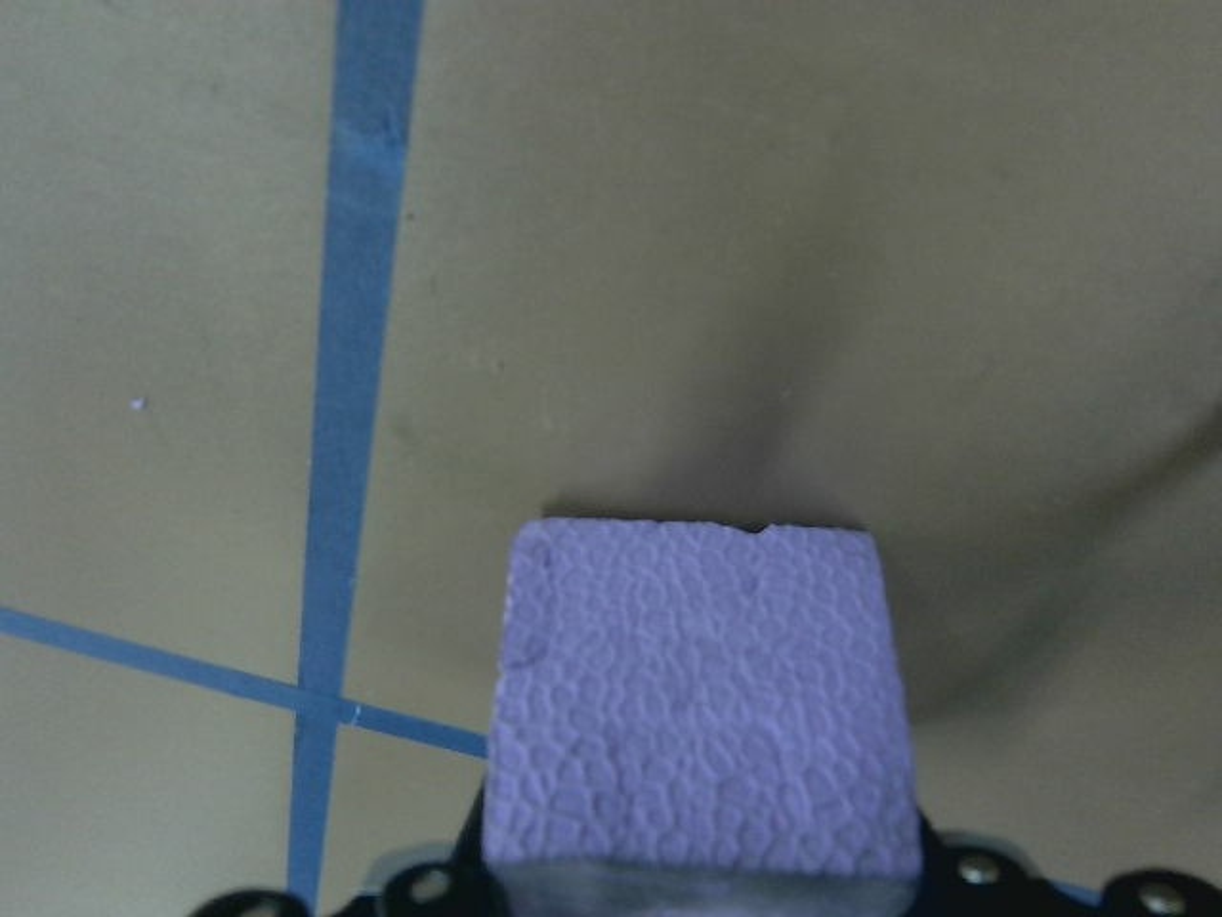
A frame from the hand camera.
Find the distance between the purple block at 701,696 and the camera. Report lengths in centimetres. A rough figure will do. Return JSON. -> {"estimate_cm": 13}
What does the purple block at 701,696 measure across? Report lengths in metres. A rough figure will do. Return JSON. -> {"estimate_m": 0.06}
